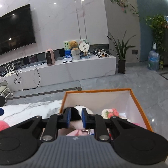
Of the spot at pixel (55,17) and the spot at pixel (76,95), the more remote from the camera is the spot at pixel (55,17).
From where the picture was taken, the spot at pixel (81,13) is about 1.26 m away.
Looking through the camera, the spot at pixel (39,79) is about 1.38 m away.
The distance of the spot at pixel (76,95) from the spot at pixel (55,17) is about 1.48 m.
